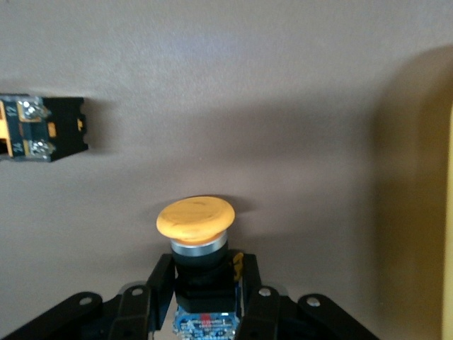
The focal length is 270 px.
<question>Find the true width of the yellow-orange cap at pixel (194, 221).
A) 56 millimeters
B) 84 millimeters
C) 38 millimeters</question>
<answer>C) 38 millimeters</answer>
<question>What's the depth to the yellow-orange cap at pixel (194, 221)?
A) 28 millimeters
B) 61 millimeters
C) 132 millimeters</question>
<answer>C) 132 millimeters</answer>
